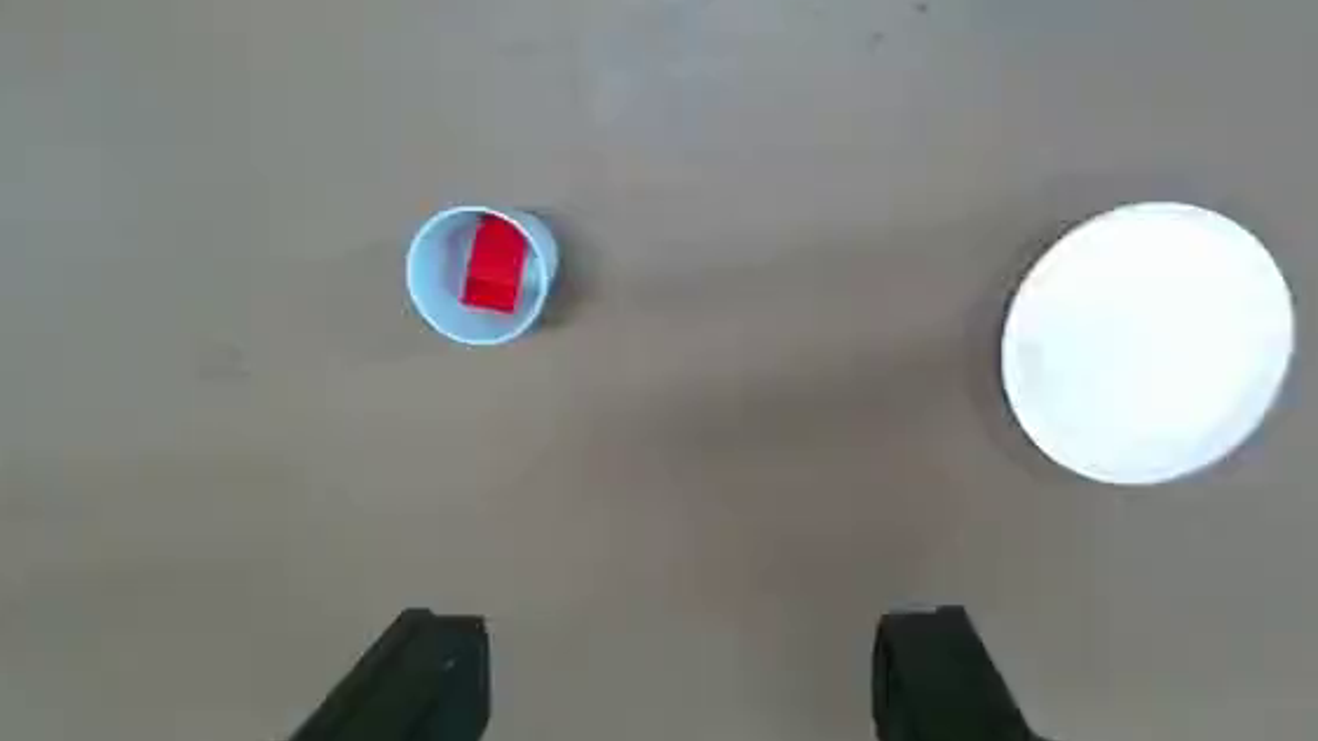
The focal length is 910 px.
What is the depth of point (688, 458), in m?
0.612
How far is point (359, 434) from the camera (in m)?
0.609
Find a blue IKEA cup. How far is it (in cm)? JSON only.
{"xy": [435, 275], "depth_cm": 51.9}
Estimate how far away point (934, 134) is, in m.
0.558
